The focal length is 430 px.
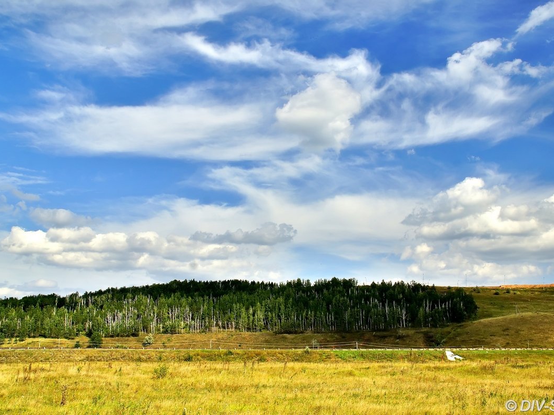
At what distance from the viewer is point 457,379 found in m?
31.6

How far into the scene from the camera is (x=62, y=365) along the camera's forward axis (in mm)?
43629

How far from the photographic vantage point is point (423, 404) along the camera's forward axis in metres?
20.1

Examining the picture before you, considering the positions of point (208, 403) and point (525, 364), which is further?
point (525, 364)

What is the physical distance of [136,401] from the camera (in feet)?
70.9

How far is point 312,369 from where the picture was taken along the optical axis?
1581 inches

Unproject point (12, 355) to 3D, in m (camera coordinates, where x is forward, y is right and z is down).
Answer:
(77.24, -46.28, 25.99)

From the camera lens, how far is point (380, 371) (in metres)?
39.1

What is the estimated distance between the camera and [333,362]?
56583 millimetres

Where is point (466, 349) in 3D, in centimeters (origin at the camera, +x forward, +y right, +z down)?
(7311, 3244, 2434)

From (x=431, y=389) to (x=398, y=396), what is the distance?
4.05 m

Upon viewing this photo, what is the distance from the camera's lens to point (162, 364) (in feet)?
119

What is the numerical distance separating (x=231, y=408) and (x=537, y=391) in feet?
57.7

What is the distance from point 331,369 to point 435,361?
2711 cm

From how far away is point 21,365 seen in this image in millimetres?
43678

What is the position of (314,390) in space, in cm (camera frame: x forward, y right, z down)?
(2560, 225, 1087)

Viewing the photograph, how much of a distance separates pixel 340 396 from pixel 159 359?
164 ft

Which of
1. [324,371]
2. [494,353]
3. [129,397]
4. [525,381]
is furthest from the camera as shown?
[494,353]

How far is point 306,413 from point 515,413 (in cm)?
878

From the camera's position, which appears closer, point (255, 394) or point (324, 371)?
point (255, 394)

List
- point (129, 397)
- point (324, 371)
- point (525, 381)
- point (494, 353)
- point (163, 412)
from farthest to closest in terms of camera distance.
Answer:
point (494, 353) > point (324, 371) > point (525, 381) > point (129, 397) > point (163, 412)

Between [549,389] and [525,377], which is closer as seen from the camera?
[549,389]

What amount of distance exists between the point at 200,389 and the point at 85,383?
843 centimetres
